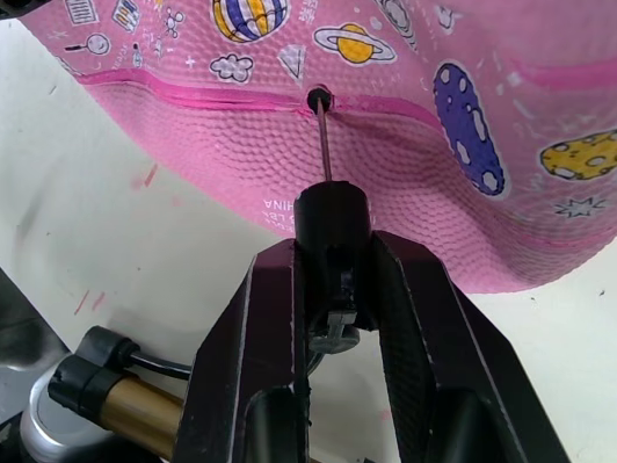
Prompt: How far away from the viewer does pixel (x=72, y=2) sit?
[A] 243 millimeters
[B] 119 millimeters
[C] 495 millimeters
[D] 58 millimeters
Response: [B]

Prompt: Can you measure pixel (x=217, y=42) to pixel (x=11, y=134)?
[A] 68 millimeters
[B] 514 millimeters
[C] 262 millimeters
[D] 134 millimeters
Response: [C]

Prompt: What is the distance between the camera and pixel (x=217, y=42)?
[A] 116 millimeters
[B] 544 millimeters
[C] 251 millimeters
[D] 1180 millimeters
Response: [A]

Prompt: Farther one, pixel (x=11, y=134) or pixel (x=165, y=49)?
[A] pixel (x=11, y=134)
[B] pixel (x=165, y=49)
Response: [A]

Prompt: Say which is nearer to the lens: pixel (x=590, y=446) or pixel (x=79, y=361).
[A] pixel (x=79, y=361)
[B] pixel (x=590, y=446)
Response: [B]

Prompt: Length of the straight line joining pixel (x=165, y=49) and pixel (x=117, y=186)?
[A] 165 millimeters
[B] 105 millimeters
Response: [A]

Prompt: Camera distance of pixel (x=117, y=186)?
[A] 1058 millimeters
[B] 2103 millimeters
[C] 532 millimeters
[D] 268 millimeters
Response: [D]

Prompt: Could you tell me how far apart pixel (x=79, y=361) and pixel (x=590, y=446) really are?
[A] 254 millimeters
[B] 454 millimeters
Response: [A]

